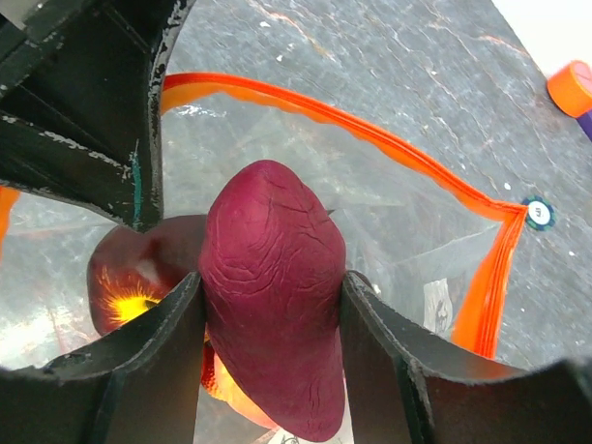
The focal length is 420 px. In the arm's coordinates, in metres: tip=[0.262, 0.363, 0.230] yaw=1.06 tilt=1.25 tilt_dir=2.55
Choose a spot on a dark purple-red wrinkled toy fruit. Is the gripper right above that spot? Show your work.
Dark purple-red wrinkled toy fruit: pixel (277, 281)
Spot straight below the gripper: (274, 280)
Gap right in the image ≈ -0.004 m
Gap up in the image ≈ -0.007 m
Image right, in the arm's axes = (cos(yaw), sin(yaw)) = (cos(1.06), sin(1.06)) = (0.489, 0.872)
Image up, in the arm's axes = (-sin(yaw), cos(yaw)) = (-0.872, 0.489)
Move = gap right * image right + gap up * image up = -0.004 * (0.489, 0.872) + (-0.007) * (-0.872, 0.489) = (0.004, -0.007) m
Target = tip + move = (0.262, 0.363) + (0.004, -0.007) = (0.266, 0.356) m
Length of the move = sqrt(0.004^2 + (-0.007)^2) = 0.008 m
Lined up (within 0.02 m)? 0.008 < 0.02, so yes
